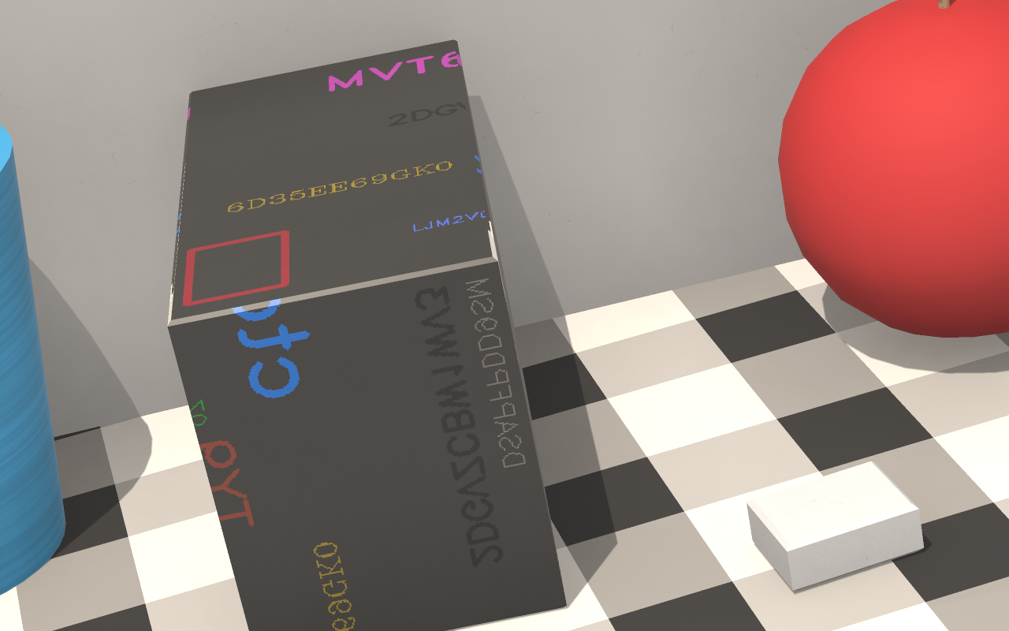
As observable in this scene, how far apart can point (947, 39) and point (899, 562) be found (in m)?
0.117

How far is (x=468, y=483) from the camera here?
49.3cm

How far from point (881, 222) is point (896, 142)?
0.018 meters

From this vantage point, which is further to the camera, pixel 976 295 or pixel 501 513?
pixel 976 295

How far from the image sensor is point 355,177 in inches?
20.44

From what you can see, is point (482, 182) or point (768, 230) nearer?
point (482, 182)

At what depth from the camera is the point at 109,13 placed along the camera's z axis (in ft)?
1.883

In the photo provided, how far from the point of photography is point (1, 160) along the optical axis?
1.737 feet

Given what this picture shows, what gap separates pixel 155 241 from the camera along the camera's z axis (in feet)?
1.964

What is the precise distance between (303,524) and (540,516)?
4.6 cm

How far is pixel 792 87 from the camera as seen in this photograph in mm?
609

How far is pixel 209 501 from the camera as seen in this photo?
57.3cm

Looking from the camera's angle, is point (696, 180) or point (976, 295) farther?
point (696, 180)

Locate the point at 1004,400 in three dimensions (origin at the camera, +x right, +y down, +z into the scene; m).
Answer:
(0.108, 0.018, 0.549)

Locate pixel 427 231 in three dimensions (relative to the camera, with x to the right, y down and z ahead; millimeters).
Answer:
(-15, -16, 489)

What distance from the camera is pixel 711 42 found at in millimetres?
601

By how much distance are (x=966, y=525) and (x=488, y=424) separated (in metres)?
0.100

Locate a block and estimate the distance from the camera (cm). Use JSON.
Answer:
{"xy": [835, 525], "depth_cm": 49.6}
